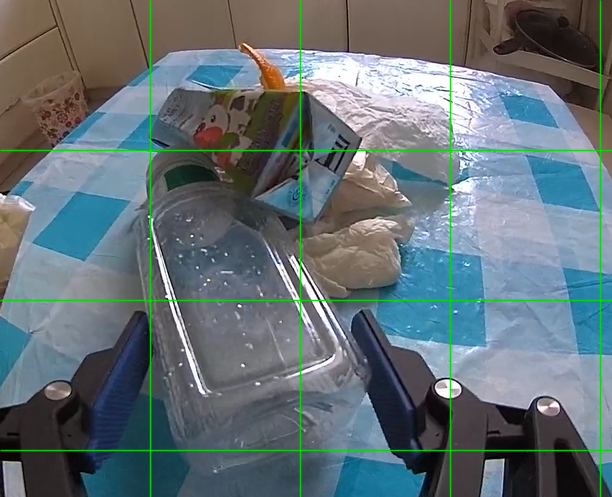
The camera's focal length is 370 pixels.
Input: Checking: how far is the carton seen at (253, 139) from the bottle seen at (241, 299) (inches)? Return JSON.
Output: {"estimate_in": 2}
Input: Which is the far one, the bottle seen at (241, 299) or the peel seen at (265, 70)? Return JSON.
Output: {"estimate": "peel"}
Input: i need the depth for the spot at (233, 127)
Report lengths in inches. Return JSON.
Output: {"estimate_in": 5}
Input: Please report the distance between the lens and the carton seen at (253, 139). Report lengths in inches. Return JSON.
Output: {"estimate_in": 5}
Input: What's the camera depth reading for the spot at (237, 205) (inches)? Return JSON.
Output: {"estimate_in": 5}
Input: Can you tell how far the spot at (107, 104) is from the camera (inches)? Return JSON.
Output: {"estimate_in": 13}
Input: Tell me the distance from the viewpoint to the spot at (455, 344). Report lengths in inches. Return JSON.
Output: {"estimate_in": 6}
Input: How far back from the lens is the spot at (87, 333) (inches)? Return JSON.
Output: {"estimate_in": 6}
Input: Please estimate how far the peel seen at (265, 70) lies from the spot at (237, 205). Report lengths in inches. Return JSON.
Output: {"estimate_in": 4}
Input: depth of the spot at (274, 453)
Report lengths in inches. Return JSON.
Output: {"estimate_in": 4}
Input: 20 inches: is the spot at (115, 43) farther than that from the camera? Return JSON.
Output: {"estimate": true}
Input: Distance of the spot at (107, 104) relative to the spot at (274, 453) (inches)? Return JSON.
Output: {"estimate_in": 14}
